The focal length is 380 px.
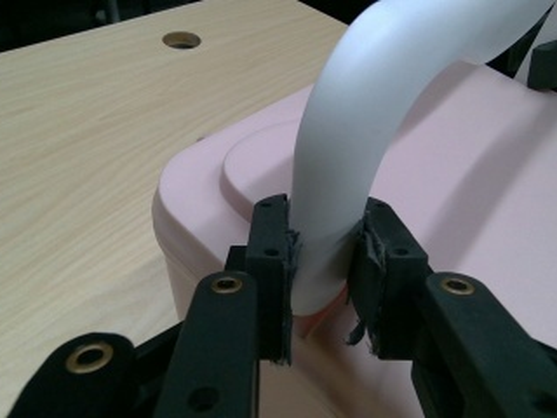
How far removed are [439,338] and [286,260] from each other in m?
0.031

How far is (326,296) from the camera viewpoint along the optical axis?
9.5 centimetres

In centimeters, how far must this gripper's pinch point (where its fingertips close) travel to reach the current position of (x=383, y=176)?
4.7

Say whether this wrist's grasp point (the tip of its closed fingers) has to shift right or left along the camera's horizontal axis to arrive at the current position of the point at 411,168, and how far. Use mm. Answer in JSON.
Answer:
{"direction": "right", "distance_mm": 41}

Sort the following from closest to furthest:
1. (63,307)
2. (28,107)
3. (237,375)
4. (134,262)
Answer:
(237,375), (63,307), (134,262), (28,107)

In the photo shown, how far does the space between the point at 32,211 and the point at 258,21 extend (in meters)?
0.423

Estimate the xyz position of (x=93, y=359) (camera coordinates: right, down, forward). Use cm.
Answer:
(-3.0, 2.4, 6.1)

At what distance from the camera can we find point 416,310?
75 millimetres

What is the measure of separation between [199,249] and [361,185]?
0.057 m

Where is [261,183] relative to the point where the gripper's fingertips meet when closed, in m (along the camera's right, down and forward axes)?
(-0.017, -0.016, 0.007)

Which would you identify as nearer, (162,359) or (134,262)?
(162,359)

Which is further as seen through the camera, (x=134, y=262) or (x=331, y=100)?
(x=134, y=262)

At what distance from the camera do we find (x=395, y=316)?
7.6 centimetres

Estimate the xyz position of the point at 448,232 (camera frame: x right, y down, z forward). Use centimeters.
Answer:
(5.4, 0.7, 11.8)

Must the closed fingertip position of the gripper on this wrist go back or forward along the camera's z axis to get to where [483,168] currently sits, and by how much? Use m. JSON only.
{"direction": "forward", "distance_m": 0.043}

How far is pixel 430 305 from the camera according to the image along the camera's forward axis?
6.7 cm

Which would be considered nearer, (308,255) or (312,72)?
(308,255)

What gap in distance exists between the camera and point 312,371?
0.089 m

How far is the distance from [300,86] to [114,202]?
10.42 inches

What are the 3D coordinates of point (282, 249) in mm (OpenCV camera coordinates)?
(1, 8, 77)

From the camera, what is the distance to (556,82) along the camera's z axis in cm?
19.4

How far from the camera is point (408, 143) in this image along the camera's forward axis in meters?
0.165

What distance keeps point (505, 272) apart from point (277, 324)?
7.1 cm

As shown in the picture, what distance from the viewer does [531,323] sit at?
0.095 m

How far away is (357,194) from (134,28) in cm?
52.8

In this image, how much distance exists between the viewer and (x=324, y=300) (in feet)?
0.311

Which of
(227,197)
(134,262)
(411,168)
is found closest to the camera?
(227,197)
